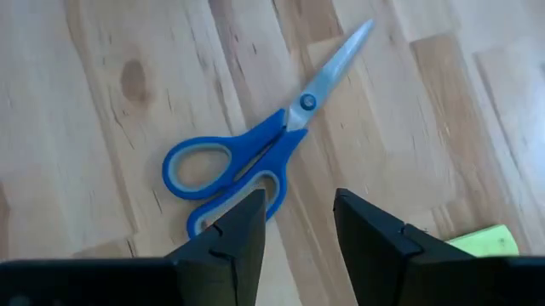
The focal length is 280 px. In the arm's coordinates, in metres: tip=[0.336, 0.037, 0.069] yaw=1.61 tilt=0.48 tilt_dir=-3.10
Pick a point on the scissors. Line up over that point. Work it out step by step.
Scissors: at (271, 140)
Where the gripper would land: (293, 195)
Offset right in the image ≈ -0.015 m
Offset up in the image ≈ 0.037 m
Image right, in the arm's axes = (cos(yaw), sin(yaw)) = (cos(1.61), sin(1.61)) = (-0.039, 0.999)
Image up, in the arm's axes = (-sin(yaw), cos(yaw)) = (-0.999, -0.039)
Move = offset right · image right + offset up · image up = -0.015 · (-0.039, 0.999) + 0.037 · (-0.999, -0.039) = (-0.036, -0.016) m
New position = tip + move = (0.336, 0.037) + (-0.036, -0.016) = (0.300, 0.021) m
Distance to move = √((-0.036)² + (-0.016)²) = 0.039 m
Already lined up (within 0.02 m)? 0.039 ≥ 0.02, so no
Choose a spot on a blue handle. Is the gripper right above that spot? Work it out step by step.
Blue handle: at (269, 167)
Where the gripper would land: (293, 195)
Offset right in the image ≈ -0.015 m
Offset up in the image ≈ 0.019 m
Image right, in the arm's axes = (cos(yaw), sin(yaw)) = (cos(1.61), sin(1.61)) = (-0.039, 0.999)
Image up, in the arm's axes = (-sin(yaw), cos(yaw)) = (-0.999, -0.039)
Move = offset right · image right + offset up · image up = -0.015 · (-0.039, 0.999) + 0.019 · (-0.999, -0.039) = (-0.018, -0.016) m
New position = tip + move = (0.336, 0.037) + (-0.018, -0.016) = (0.318, 0.021) m
Distance to move = √((-0.018)² + (-0.016)²) = 0.024 m
Lined up (within 0.02 m)? 0.024 ≥ 0.02, so no
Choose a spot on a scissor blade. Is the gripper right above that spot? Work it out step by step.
Scissor blade: at (309, 101)
Where the gripper would land: (293, 195)
Offset right in the image ≈ 0.011 m
Offset up in the image ≈ 0.064 m
Image right, in the arm's axes = (cos(yaw), sin(yaw)) = (cos(1.61), sin(1.61)) = (-0.039, 0.999)
Image up, in the arm's axes = (-sin(yaw), cos(yaw)) = (-0.999, -0.039)
Move = offset right · image right + offset up · image up = 0.011 · (-0.039, 0.999) + 0.064 · (-0.999, -0.039) = (-0.064, 0.008) m
New position = tip + move = (0.336, 0.037) + (-0.064, 0.008) = (0.272, 0.045) m
Distance to move = √((-0.064)² + 0.008²) = 0.064 m
Lined up (within 0.02 m)? 0.064 ≥ 0.02, so no
